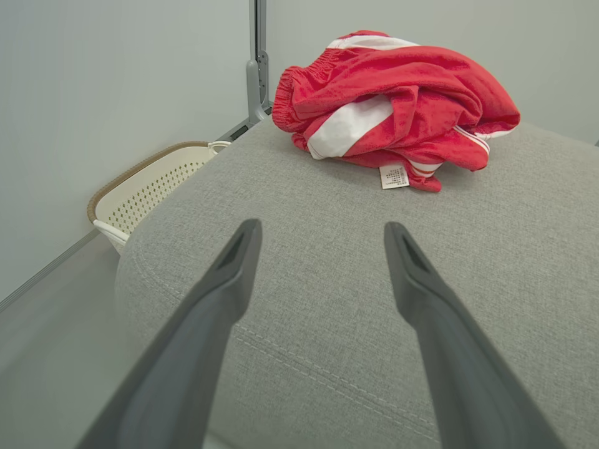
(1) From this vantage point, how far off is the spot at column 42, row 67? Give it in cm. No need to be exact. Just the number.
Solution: 40
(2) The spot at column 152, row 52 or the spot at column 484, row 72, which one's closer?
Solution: spot at column 484, row 72
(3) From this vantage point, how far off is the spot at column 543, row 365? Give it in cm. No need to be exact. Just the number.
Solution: 20
